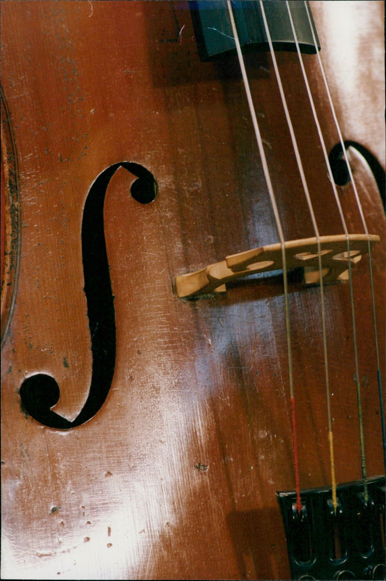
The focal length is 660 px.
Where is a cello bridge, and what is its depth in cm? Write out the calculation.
Location: (275, 262)
Endpoints: (175, 283), (378, 239)
Size in the image = √((378 - 175)² + (283 - 239)²) = 208 px
True size ≈ 9.8 cm
Distance from the camera = focal length × true size / size in the image = 660 × 9.8 / 208 = 31.1 cm
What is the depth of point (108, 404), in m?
0.32
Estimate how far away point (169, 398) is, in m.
0.32
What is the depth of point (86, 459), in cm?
31.7
